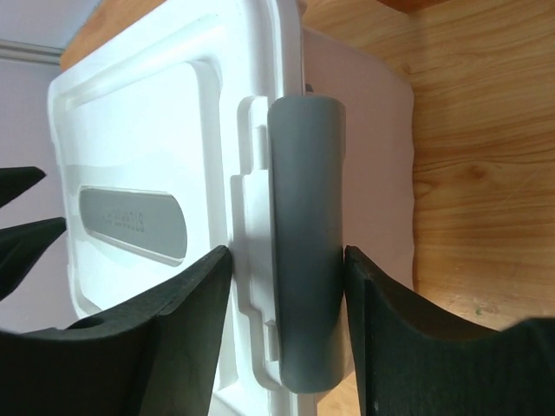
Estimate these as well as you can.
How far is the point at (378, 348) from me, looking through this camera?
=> about 3.1 in
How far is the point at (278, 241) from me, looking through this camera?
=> about 5.2 in
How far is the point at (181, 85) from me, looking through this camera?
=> about 6.4 in
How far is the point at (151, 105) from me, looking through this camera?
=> about 7.3 in
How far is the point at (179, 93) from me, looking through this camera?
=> about 6.4 in
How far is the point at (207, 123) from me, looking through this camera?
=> about 6.1 in
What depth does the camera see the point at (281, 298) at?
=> about 5.3 in
